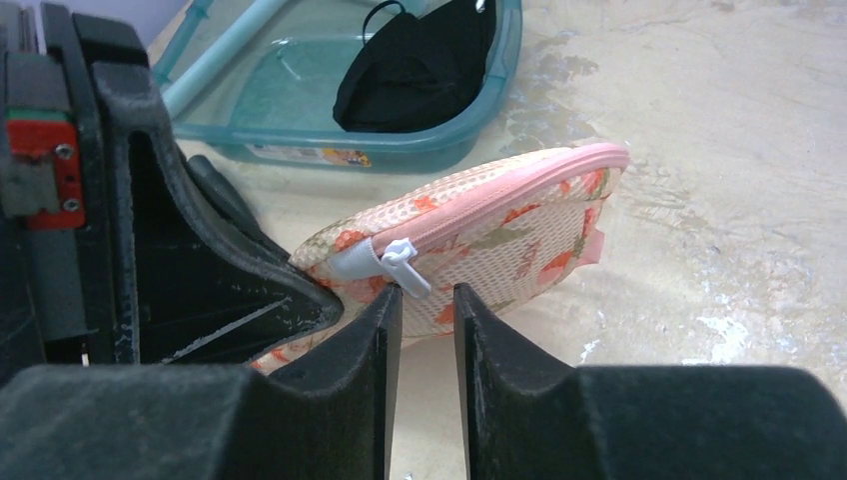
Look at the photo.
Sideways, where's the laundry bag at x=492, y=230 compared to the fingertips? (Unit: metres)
0.022 metres right
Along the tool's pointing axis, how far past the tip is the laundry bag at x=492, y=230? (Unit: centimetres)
1.1 centimetres
